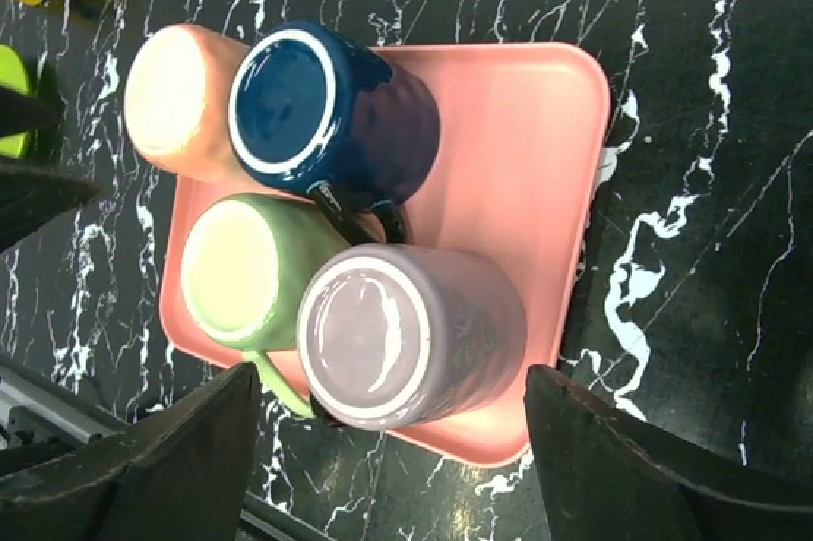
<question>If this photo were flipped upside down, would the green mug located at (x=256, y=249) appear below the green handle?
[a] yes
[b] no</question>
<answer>[a]</answer>
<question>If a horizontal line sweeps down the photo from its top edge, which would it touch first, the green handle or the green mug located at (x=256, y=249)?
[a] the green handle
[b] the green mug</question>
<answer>[b]</answer>
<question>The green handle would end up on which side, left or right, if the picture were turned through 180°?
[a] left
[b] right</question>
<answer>[b]</answer>
